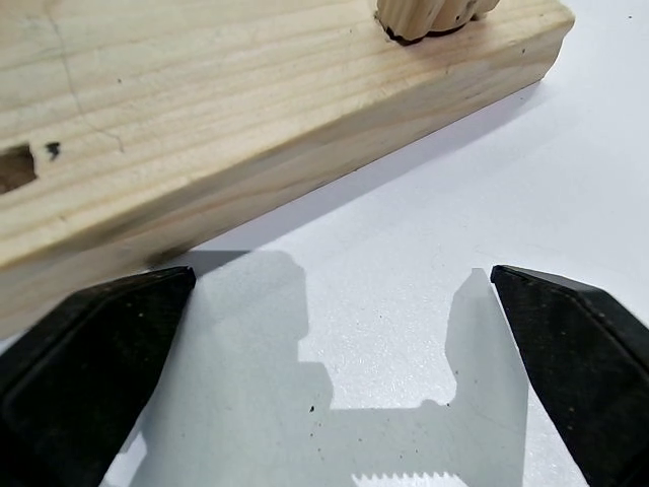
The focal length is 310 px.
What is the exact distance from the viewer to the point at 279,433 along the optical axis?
0.283 feet

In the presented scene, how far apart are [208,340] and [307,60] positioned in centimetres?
9.0

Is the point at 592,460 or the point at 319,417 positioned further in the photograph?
the point at 319,417

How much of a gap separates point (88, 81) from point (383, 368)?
0.120 metres

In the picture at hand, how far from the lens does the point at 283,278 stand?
103 mm

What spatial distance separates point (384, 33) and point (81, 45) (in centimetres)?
9.4

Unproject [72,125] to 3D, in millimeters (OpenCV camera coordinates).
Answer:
(-68, -36, 81)

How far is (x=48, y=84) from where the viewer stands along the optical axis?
0.085 meters

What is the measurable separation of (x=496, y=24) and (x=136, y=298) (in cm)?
14.5

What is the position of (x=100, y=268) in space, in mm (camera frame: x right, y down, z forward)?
(-65, 2, 87)

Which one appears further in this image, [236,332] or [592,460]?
[236,332]

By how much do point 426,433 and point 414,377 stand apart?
0.015 meters

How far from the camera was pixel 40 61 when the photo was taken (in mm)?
88

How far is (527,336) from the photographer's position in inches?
3.20

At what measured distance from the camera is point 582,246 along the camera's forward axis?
0.371ft

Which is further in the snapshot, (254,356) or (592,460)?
(254,356)

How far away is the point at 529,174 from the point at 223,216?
118 millimetres

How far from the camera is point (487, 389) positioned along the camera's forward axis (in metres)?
0.093

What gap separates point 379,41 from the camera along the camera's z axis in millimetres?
101

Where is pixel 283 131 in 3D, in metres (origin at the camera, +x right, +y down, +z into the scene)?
(-0.014, -0.036, 0.086)

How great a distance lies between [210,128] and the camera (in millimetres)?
83
